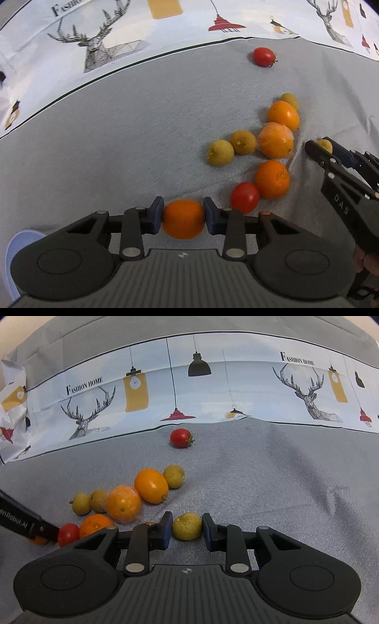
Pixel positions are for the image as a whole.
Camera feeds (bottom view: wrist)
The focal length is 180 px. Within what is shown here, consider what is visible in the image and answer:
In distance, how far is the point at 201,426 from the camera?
0.307 meters

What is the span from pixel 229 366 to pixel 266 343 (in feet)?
0.444

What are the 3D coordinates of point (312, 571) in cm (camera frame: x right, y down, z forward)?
(4.5, 3.5, 4.6)

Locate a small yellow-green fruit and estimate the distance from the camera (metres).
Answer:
(187,526), 0.129 metres

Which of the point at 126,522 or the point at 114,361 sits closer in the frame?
the point at 126,522

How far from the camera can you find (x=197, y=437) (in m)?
0.285

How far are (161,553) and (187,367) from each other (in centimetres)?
40.9

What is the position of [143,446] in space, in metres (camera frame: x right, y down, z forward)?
(-0.075, -0.047, 0.285)

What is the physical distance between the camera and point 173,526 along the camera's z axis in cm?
13.1

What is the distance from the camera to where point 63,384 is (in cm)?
37.5

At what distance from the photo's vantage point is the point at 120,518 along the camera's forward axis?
6.11 inches

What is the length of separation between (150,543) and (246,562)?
0.179ft

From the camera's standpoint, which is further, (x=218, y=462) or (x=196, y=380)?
(x=196, y=380)

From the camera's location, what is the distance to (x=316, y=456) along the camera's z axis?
8.52 inches

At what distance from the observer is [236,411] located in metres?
0.377

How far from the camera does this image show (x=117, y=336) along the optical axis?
1.090 feet

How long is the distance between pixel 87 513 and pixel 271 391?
1.533 ft

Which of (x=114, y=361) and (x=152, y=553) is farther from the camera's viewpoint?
(x=114, y=361)
